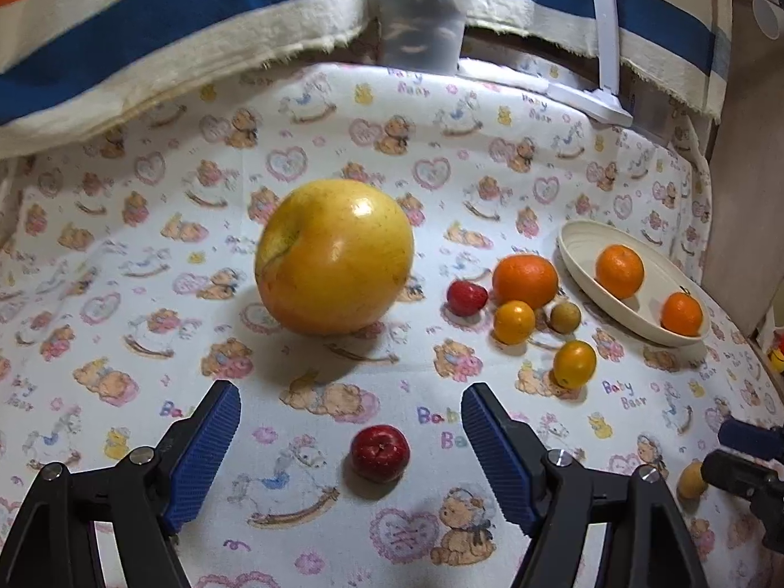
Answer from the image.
### Pick the plate at (580, 240) as your reference: is the big yellow fruit at (335, 248) to the left or to the right in the frame?
left

### Which is it for the plate at (580, 240) to reach the big yellow fruit at (335, 248): farther from the camera, or closer to it?
closer

### is the big yellow fruit at (335, 248) less than 5.2 centimetres across
no

